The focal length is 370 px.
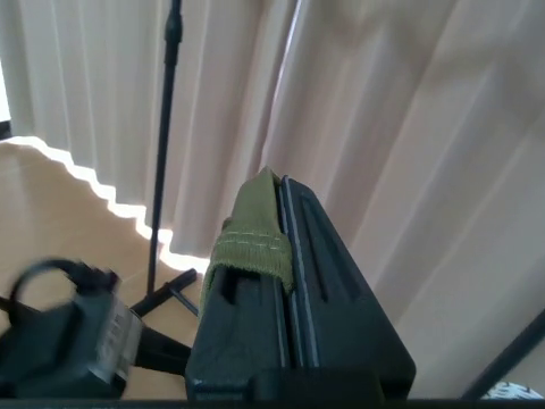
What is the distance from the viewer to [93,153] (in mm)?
1306

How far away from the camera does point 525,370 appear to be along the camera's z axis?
0.810 meters

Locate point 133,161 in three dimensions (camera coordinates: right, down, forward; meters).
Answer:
(-0.471, -0.144, 1.221)

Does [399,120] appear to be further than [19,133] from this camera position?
No

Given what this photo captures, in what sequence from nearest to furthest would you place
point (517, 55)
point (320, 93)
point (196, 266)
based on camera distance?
1. point (517, 55)
2. point (320, 93)
3. point (196, 266)

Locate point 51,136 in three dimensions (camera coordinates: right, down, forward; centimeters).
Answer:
(-89.6, -27.4, 143.1)

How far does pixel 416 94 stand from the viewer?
0.719m

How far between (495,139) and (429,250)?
268 mm

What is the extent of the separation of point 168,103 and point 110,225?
0.722 m

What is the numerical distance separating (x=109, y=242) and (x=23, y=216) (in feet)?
1.164

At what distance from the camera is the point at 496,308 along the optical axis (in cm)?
79.7

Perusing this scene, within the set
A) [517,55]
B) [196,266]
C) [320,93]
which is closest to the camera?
[517,55]

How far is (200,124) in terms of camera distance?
1.010 metres

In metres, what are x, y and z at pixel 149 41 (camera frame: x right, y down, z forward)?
(-0.333, -0.441, 0.973)

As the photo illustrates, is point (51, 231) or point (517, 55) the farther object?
point (51, 231)

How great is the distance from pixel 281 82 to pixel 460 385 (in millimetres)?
845

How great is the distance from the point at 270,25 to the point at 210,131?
0.328 m

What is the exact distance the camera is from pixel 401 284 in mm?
896

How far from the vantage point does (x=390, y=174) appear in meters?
0.806

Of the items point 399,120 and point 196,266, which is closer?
point 399,120

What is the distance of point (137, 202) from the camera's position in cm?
129.8

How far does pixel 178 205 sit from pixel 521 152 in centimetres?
88.7

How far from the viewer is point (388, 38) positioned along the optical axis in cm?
70.5
